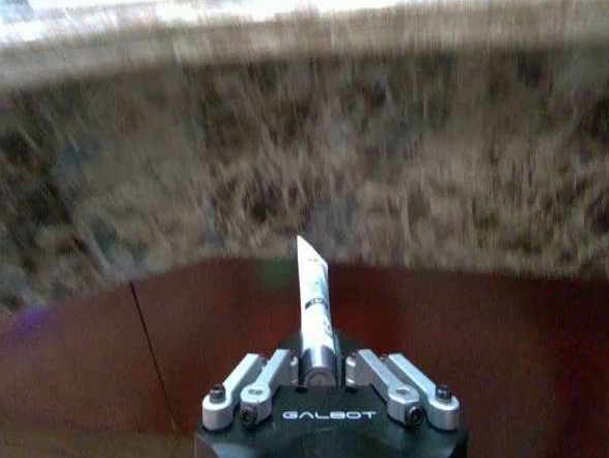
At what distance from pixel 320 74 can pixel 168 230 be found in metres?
0.21

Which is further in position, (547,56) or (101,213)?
(101,213)

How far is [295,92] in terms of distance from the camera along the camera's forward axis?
0.30 meters

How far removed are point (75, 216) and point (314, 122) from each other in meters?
0.26

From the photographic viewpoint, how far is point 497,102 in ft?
0.91

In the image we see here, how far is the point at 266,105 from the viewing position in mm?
306

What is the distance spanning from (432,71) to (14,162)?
1.207 feet

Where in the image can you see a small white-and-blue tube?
(312,298)

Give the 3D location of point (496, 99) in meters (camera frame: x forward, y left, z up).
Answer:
(0.277, -0.156, 0.079)

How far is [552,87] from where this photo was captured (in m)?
0.27

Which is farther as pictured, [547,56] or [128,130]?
[128,130]

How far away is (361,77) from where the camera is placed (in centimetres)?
28.4

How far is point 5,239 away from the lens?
0.33 meters

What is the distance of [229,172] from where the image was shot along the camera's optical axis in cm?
33.9

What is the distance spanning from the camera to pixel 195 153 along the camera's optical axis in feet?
1.09

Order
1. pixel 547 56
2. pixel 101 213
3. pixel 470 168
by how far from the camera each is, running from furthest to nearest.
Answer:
pixel 101 213 > pixel 470 168 > pixel 547 56

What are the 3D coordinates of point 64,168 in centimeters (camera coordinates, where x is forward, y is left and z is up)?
(31.7, 22.8, 4.3)

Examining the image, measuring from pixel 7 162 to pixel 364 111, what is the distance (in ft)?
1.05
